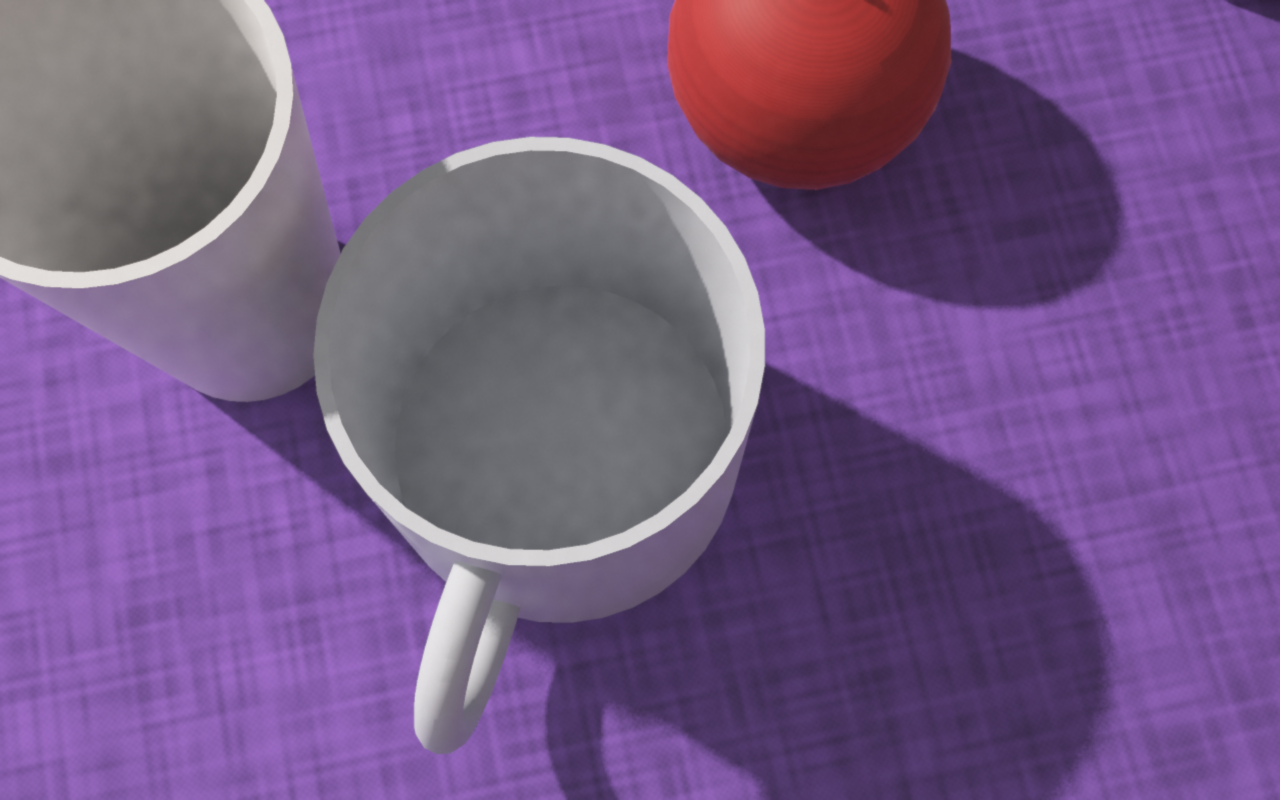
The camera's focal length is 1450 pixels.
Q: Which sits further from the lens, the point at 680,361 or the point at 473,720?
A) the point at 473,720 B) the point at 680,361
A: B
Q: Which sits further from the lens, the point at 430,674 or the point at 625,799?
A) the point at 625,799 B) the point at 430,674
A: A
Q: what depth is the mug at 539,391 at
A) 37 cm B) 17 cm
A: A
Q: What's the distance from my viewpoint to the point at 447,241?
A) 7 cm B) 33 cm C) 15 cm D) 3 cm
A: B
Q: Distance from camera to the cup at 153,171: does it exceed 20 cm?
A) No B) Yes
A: B
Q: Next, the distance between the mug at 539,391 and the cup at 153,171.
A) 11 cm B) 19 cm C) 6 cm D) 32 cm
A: A
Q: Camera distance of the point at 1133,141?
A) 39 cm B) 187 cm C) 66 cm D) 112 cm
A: A
